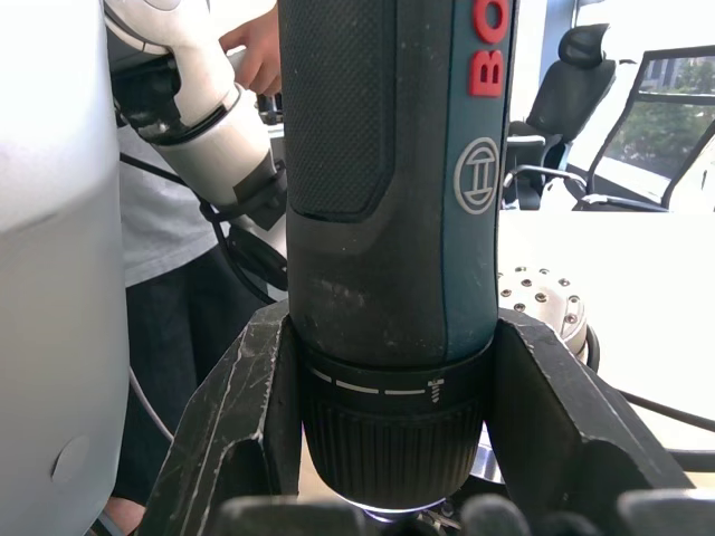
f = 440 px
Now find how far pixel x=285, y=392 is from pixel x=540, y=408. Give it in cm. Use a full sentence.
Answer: The Euclidean distance from pixel x=540, y=408 to pixel x=285, y=392 measures 4.0 centimeters.
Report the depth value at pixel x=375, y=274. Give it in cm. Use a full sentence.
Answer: Looking through the camera, pixel x=375, y=274 is about 6.6 centimeters away.
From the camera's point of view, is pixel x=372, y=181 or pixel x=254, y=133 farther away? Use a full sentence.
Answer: Ranking pixel x=254, y=133 and pixel x=372, y=181 by depth, the farther comes out as pixel x=254, y=133.
